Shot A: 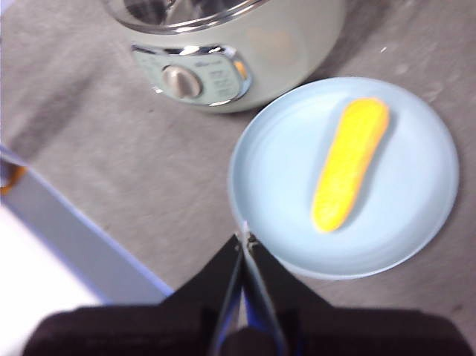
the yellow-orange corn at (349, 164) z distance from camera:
0.290 metres
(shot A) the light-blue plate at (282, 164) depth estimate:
0.349 metres
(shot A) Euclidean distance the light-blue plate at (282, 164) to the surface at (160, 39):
0.165 metres
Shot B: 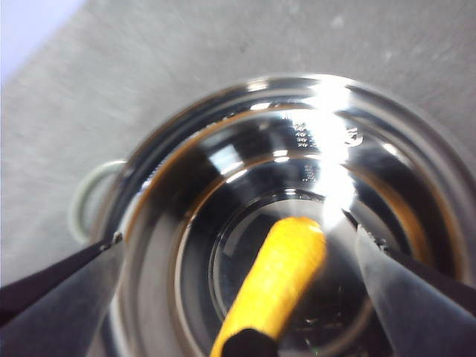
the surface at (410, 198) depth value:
0.215 metres
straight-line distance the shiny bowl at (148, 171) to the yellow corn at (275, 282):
0.117 metres
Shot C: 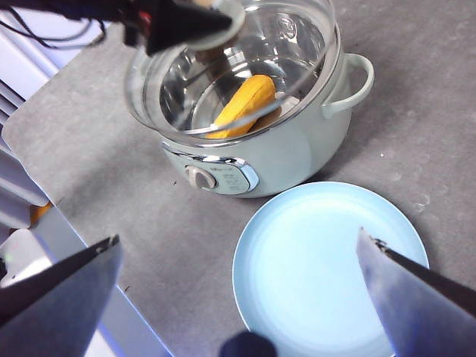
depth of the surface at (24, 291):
0.086 metres
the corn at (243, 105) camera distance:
0.423 metres
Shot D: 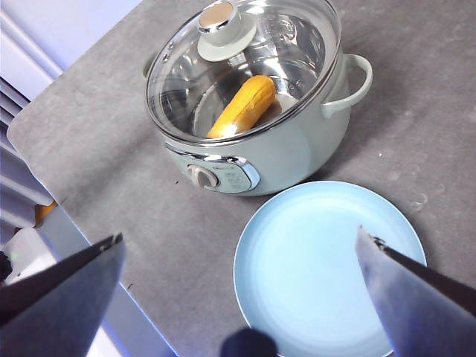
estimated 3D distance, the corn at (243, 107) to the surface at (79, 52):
1.183 metres
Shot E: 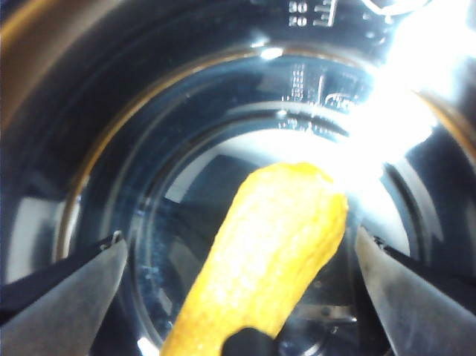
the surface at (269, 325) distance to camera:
0.098 metres
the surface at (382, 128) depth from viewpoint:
0.141 metres
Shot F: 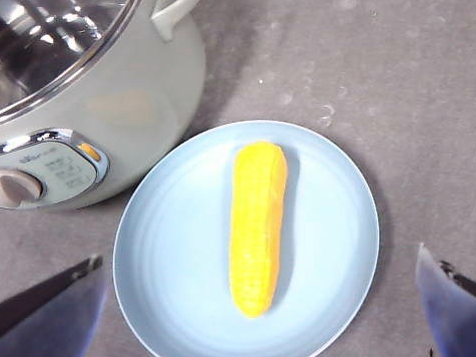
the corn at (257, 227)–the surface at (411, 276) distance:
0.111 metres
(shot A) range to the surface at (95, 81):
0.494 metres
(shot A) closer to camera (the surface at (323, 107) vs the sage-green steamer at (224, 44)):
the sage-green steamer at (224, 44)
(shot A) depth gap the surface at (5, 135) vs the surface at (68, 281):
0.127 metres
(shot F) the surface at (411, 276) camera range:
0.304 metres
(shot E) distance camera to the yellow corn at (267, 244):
0.100 metres
